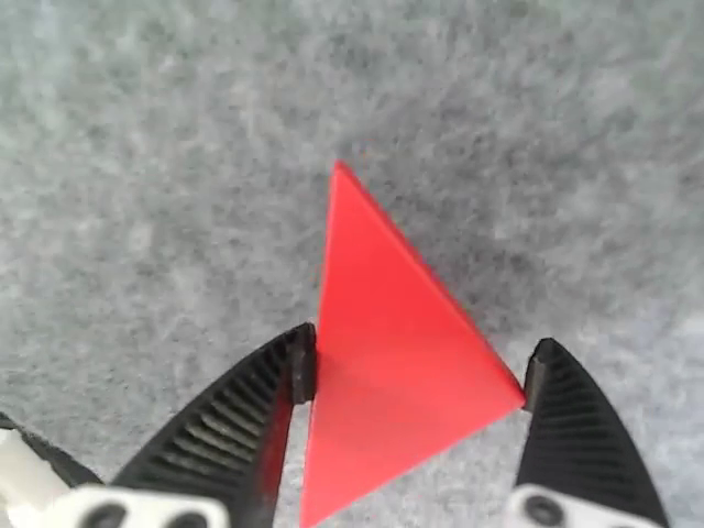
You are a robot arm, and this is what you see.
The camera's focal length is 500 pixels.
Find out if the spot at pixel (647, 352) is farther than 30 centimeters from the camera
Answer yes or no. no
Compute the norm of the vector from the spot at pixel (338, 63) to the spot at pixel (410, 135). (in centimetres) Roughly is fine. 2
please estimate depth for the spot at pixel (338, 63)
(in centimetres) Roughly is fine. 11
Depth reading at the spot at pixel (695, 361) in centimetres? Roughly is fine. 13
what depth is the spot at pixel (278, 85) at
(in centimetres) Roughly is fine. 11
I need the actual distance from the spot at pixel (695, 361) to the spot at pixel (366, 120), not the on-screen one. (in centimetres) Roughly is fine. 10
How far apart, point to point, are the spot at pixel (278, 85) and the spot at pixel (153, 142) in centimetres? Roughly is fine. 3
